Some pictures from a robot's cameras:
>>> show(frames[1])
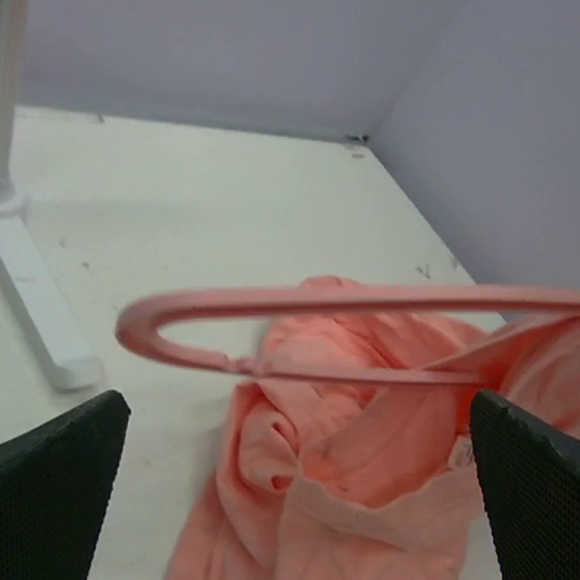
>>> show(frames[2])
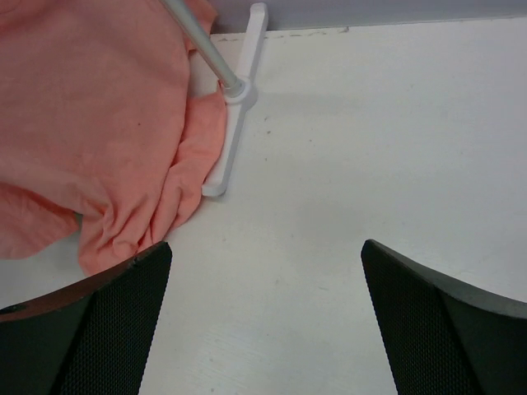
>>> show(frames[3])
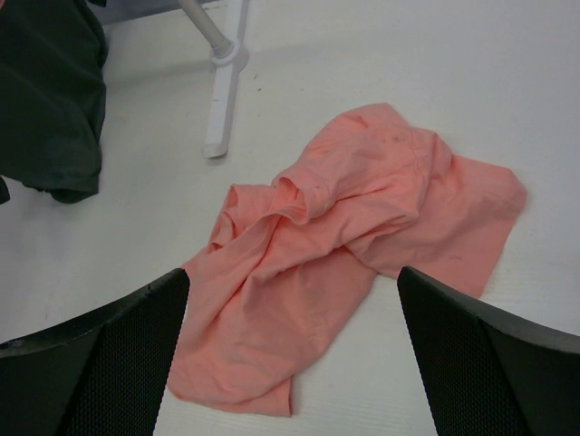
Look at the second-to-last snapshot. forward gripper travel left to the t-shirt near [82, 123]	29.6 centimetres
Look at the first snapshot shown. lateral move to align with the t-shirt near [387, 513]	right: 4.3 centimetres
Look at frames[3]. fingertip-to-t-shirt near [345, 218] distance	22.8 centimetres
